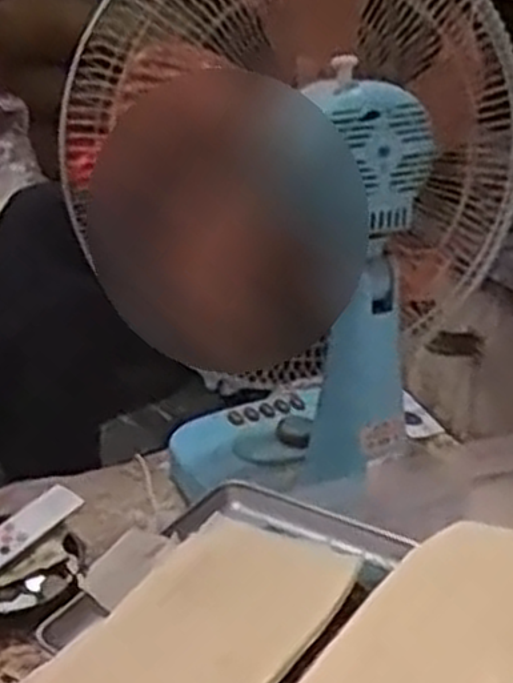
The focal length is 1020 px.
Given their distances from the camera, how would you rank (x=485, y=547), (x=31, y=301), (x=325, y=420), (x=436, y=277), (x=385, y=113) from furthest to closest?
(x=31, y=301) > (x=436, y=277) > (x=325, y=420) > (x=385, y=113) > (x=485, y=547)

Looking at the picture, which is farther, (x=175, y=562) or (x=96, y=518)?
(x=96, y=518)

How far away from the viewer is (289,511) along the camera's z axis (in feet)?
2.621

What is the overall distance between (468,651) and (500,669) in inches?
0.81

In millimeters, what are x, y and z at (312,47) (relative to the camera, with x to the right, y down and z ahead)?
(46, -250, 907)

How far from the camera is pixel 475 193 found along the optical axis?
3.271 ft

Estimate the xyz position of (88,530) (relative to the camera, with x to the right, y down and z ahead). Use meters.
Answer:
(-0.154, 0.174, 0.914)

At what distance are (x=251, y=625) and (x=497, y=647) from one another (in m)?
0.159

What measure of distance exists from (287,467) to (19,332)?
0.492m

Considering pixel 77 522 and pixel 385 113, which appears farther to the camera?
pixel 77 522

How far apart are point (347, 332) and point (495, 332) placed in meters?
0.284

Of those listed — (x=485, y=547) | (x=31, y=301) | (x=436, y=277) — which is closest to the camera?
(x=485, y=547)

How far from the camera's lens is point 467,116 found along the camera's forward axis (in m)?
0.957

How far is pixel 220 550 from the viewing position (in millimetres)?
727

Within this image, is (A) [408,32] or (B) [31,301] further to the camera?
(B) [31,301]

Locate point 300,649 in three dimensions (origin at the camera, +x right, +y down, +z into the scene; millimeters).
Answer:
(28, 194, 628)

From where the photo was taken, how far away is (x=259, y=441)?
100.0 centimetres

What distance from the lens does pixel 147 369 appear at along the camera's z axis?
64.96 inches

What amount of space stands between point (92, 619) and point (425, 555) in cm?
22.2

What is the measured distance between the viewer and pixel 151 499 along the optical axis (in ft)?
3.262

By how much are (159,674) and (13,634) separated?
0.861 feet

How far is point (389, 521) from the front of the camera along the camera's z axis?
886 mm

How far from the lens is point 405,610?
0.596 m
